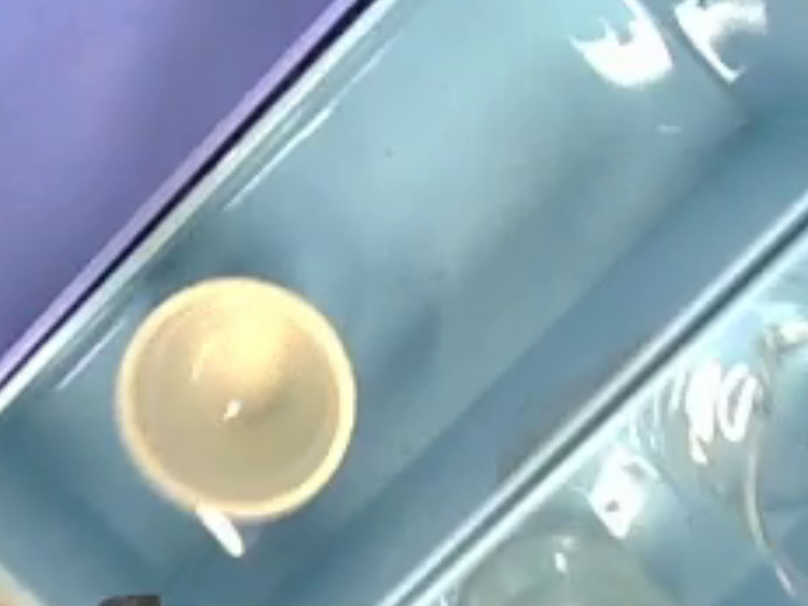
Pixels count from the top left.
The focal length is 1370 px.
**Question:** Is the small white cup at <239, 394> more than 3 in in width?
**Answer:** no

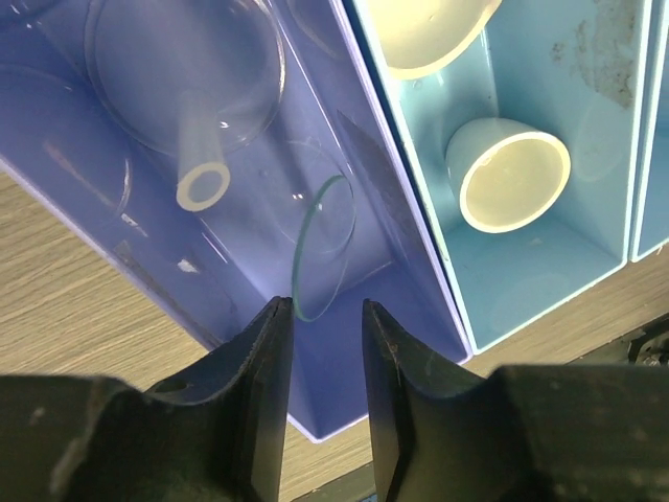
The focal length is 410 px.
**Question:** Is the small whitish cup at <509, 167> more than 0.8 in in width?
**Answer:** yes

